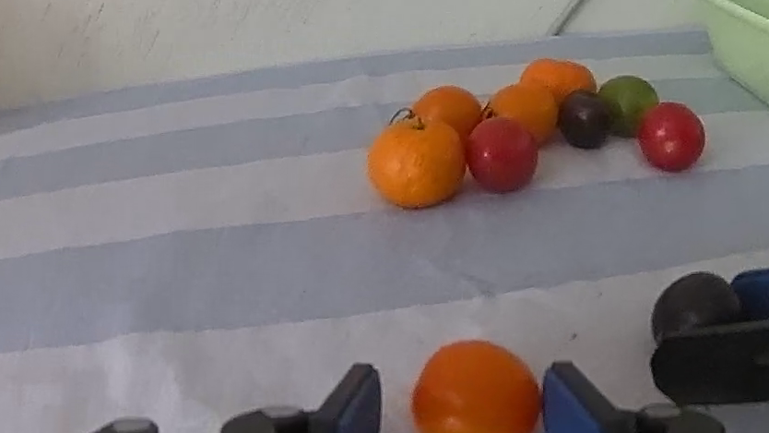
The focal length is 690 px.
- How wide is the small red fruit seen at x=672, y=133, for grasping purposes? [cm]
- ~2.9 cm
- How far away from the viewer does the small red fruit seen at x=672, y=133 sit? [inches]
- ~10.8 in
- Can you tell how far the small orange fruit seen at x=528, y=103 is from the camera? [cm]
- ~29.7 cm
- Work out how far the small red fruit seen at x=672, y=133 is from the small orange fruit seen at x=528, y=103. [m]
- ~0.064 m
